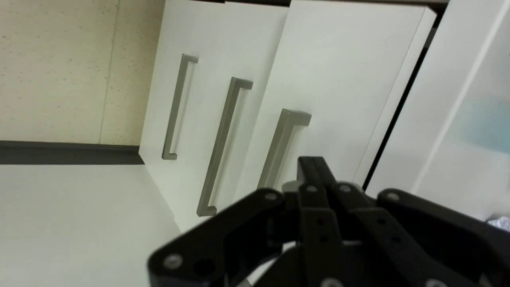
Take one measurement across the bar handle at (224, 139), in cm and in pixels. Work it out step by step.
True span ≈ 24.1 cm
Opposite edges: (204, 215), (242, 78)
Span in the image = √((242 - 204)² + (215 - 78)²) = 142 px
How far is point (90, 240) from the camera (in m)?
0.575
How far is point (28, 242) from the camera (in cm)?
52.9
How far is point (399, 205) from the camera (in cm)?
11.4
